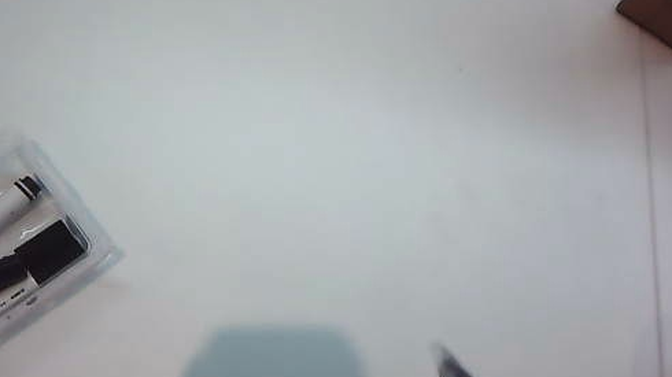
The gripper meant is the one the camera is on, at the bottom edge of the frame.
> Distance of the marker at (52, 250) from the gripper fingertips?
30.0 cm
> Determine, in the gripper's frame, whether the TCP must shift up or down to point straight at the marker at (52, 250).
down
